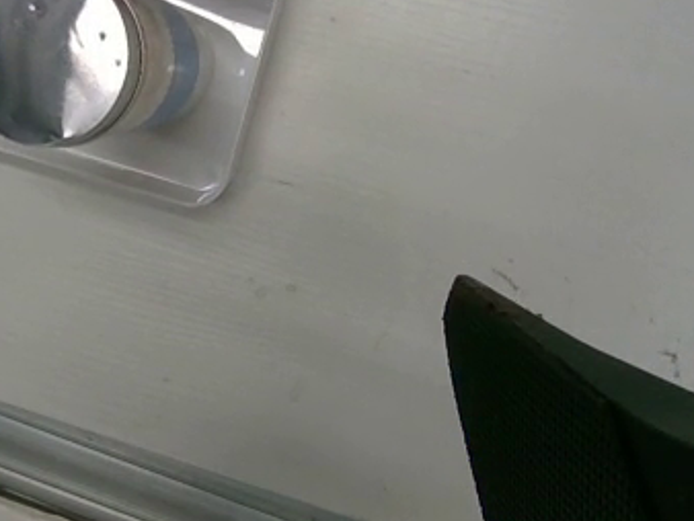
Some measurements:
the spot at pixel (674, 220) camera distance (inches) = 15.6
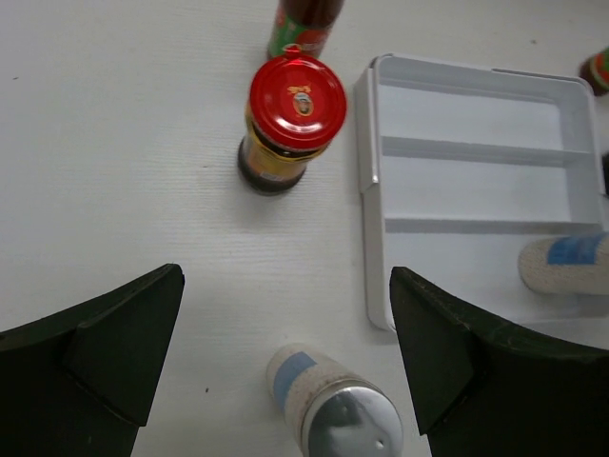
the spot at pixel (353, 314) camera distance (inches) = 14.5
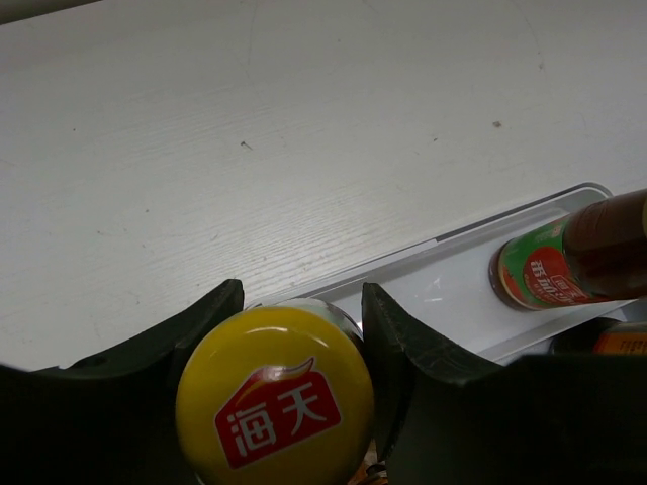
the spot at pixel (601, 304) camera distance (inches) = 11.2
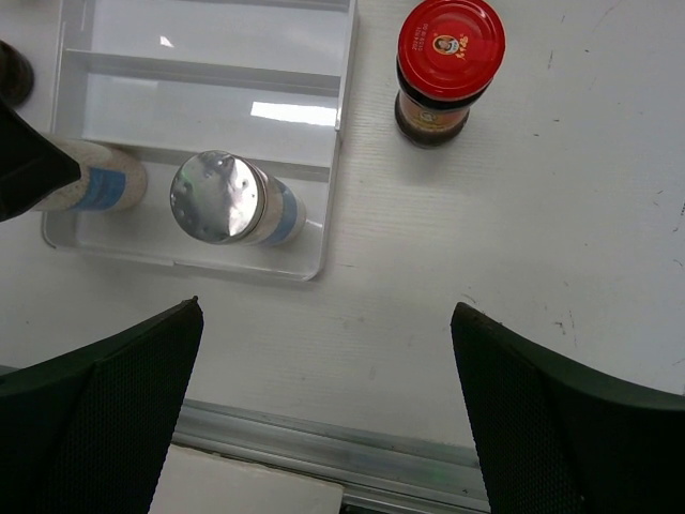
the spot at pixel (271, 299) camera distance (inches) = 16.2
